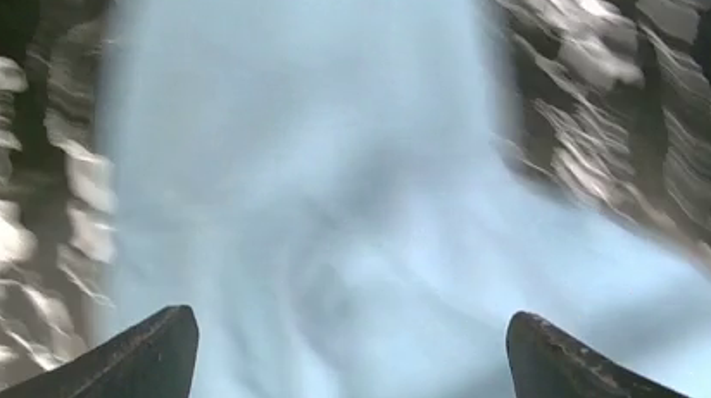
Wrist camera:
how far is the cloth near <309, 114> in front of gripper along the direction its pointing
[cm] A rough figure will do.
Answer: 17 centimetres
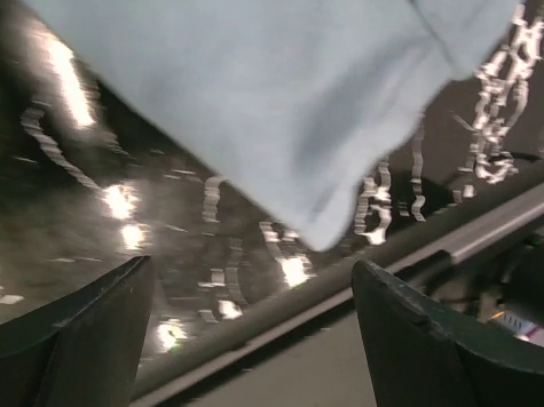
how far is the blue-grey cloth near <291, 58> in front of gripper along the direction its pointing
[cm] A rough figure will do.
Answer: 11 centimetres
